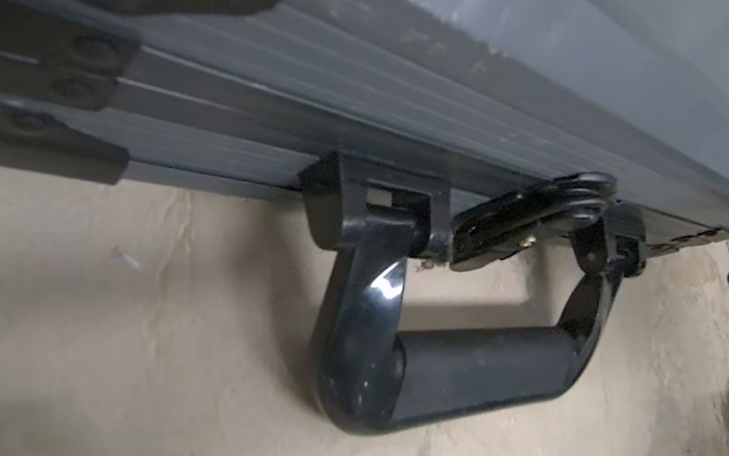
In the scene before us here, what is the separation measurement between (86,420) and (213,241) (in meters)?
0.045

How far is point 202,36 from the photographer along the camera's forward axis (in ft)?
0.274

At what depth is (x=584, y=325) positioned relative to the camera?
0.202 metres

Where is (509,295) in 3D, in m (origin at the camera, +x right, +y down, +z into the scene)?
(0.060, 0.026, 0.217)

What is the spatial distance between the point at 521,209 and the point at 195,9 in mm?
106

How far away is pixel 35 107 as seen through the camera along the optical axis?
0.330ft

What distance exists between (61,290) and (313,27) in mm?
78

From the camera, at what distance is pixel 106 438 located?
0.121 meters

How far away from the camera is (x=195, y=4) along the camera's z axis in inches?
2.86

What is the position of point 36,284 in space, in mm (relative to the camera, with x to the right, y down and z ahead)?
(-64, 10, 120)

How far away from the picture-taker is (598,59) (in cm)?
10.6

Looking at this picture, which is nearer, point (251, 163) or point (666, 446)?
point (251, 163)

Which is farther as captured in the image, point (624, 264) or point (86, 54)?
point (624, 264)

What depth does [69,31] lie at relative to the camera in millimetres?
81

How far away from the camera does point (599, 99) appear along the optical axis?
11.0 cm

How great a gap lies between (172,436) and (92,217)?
0.158 feet

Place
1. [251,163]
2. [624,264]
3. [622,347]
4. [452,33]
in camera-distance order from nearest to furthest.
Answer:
[452,33] < [251,163] < [624,264] < [622,347]

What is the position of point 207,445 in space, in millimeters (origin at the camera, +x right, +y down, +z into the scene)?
(-34, 46, 132)

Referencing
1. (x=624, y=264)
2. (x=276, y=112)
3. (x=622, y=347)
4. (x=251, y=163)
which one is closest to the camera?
(x=276, y=112)

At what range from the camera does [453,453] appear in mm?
177

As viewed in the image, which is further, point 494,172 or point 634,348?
point 634,348

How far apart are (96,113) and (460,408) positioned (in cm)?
11.5
